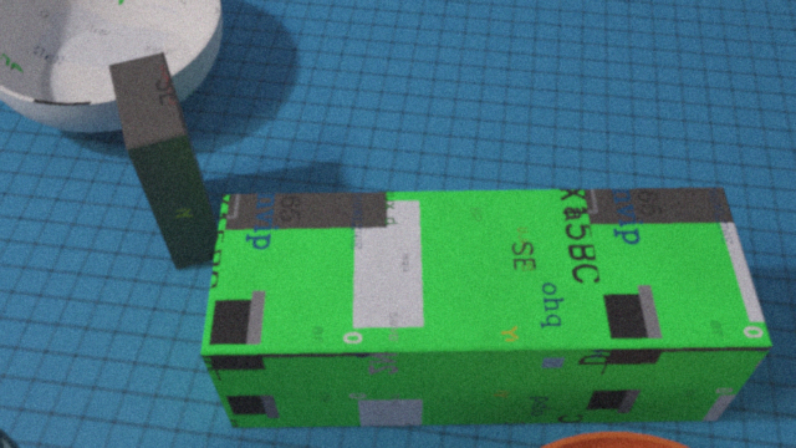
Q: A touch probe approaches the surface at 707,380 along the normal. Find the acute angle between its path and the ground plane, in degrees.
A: roughly 0°
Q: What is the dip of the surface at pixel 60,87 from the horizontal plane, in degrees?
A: roughly 0°
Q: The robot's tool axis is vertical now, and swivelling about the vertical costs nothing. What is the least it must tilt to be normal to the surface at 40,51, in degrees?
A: roughly 40°
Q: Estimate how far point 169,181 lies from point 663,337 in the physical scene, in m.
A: roughly 0.17m
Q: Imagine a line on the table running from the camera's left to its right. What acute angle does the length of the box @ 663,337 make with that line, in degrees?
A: roughly 1°
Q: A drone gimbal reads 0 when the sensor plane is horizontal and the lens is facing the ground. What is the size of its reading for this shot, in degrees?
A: roughly 36°
